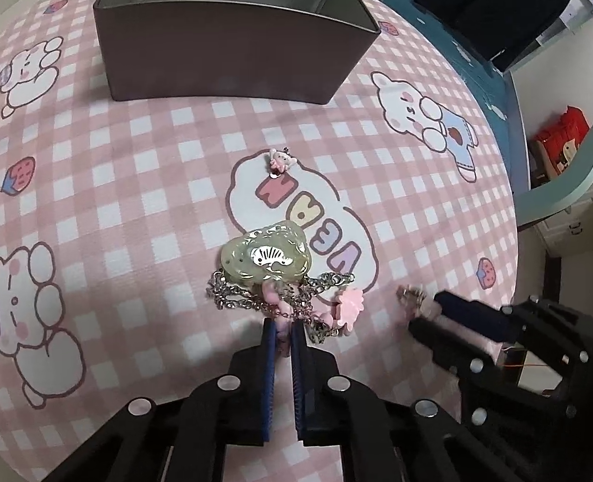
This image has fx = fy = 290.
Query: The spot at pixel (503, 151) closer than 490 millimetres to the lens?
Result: no
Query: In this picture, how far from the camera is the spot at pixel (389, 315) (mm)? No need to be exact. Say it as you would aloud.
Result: one hundred fifty-six millimetres
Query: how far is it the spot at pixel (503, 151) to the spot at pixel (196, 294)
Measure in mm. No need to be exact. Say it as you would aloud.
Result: one thousand ninety-two millimetres
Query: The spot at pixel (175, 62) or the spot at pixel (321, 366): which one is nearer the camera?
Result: the spot at pixel (321, 366)
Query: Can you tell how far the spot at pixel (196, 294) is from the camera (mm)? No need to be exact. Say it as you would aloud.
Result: one hundred twenty-two millimetres
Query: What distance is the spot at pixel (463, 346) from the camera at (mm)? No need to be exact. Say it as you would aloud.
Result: one hundred twenty millimetres
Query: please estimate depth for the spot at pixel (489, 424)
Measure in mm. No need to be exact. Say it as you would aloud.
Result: eighty millimetres
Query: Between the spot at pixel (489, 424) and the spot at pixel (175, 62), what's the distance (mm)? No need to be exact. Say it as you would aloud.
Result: two hundred twenty-two millimetres
